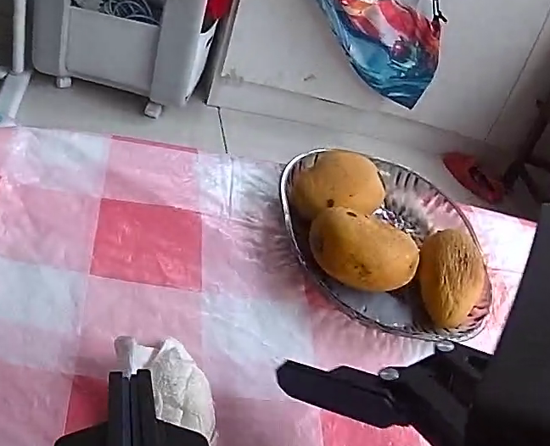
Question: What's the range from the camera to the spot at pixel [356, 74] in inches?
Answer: 46.2

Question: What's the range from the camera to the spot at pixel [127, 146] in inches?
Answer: 12.3

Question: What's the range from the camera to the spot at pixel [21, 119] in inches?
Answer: 37.6

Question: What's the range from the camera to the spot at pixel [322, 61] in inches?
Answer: 45.1

